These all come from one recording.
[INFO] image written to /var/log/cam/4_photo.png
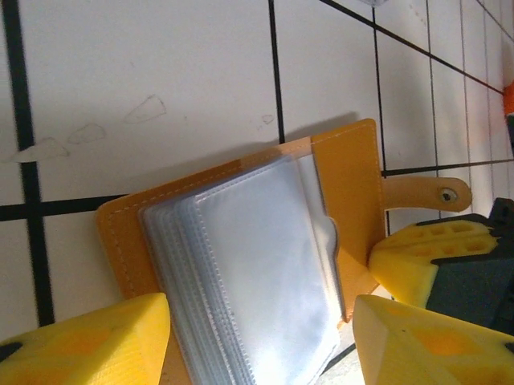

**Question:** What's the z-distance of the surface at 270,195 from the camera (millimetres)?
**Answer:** 125

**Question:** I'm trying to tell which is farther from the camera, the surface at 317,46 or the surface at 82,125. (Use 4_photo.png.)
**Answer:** surface at 317,46

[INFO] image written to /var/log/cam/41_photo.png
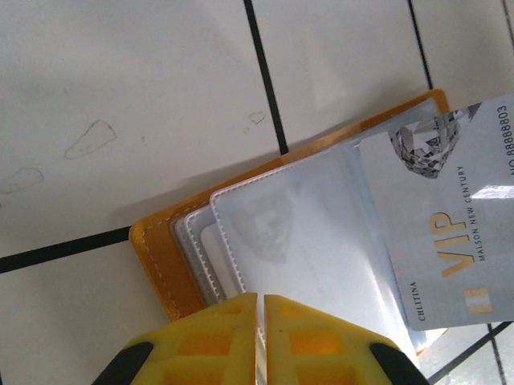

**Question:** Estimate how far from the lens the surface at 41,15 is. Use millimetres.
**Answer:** 91

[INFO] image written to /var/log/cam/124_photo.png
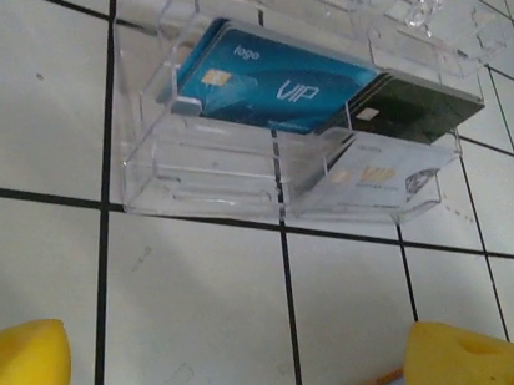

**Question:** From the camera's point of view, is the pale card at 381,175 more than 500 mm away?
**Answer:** No.

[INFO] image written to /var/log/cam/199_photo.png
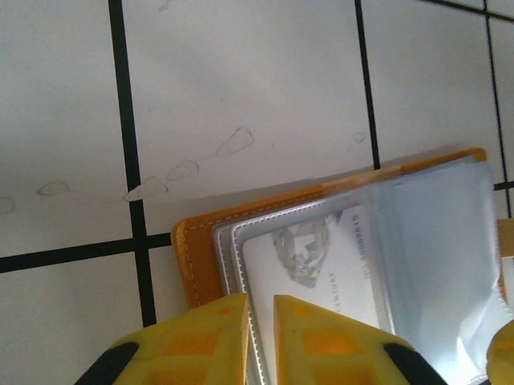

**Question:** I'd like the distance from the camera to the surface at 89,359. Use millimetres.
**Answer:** 87

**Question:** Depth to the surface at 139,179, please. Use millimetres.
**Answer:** 96

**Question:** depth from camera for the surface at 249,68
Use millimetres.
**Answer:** 114

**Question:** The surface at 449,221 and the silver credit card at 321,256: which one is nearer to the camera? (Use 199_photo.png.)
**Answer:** silver credit card at 321,256

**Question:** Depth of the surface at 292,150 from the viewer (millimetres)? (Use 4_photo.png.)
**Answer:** 145

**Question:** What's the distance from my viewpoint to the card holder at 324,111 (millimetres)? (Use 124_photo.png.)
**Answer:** 248

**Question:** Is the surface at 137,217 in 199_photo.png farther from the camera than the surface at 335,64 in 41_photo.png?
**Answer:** No.

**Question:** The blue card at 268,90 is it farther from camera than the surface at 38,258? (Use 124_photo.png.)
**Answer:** Yes.

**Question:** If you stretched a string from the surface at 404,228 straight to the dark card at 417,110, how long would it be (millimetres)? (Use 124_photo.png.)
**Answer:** 94

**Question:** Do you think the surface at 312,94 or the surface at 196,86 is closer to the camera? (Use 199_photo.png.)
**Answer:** surface at 196,86

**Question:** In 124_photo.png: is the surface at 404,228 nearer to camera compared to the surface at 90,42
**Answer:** No.

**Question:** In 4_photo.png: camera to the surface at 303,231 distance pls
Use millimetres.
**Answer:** 139

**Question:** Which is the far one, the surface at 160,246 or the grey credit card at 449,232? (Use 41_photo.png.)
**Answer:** grey credit card at 449,232

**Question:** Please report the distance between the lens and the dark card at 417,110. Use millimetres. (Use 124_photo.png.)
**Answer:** 271

